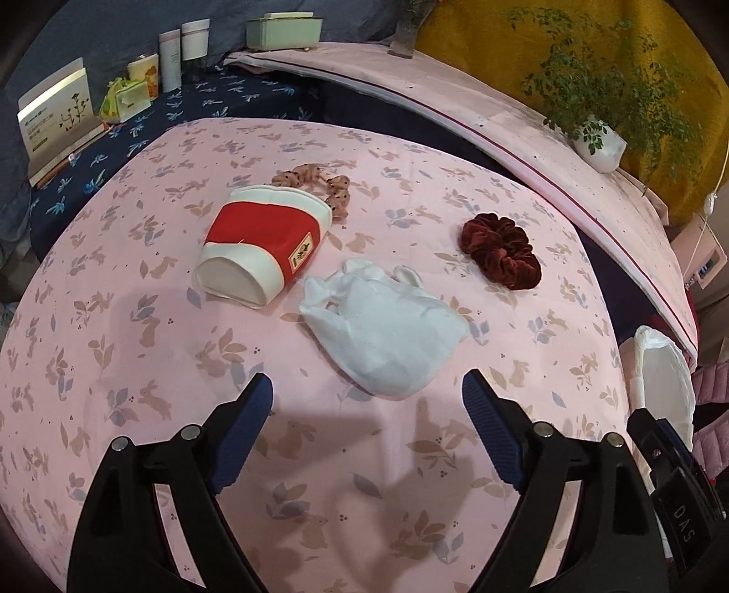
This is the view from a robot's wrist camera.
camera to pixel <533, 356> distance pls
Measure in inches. 7.8 in
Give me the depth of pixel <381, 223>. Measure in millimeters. 245 mm
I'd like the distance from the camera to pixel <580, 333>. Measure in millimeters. 223 mm
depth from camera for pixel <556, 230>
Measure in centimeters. 31.6 cm
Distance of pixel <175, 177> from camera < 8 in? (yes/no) no
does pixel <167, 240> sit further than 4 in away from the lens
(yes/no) yes
